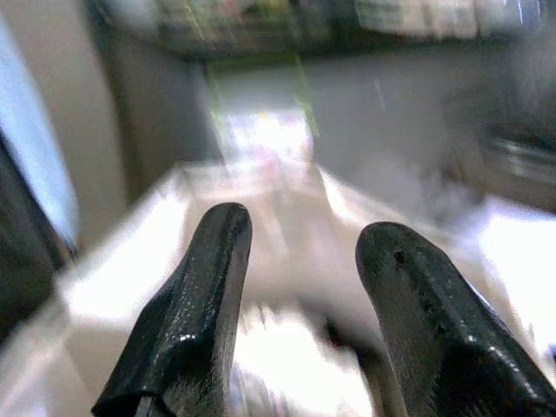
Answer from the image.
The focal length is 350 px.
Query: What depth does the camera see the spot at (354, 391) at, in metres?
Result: 0.399 m
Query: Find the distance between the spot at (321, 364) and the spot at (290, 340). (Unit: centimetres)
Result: 5.4 cm
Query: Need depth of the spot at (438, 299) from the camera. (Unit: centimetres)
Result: 6.4 cm
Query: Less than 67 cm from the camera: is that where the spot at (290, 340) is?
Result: yes
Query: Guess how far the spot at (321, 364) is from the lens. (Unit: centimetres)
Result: 43.8 cm
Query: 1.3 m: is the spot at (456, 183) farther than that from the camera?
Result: no
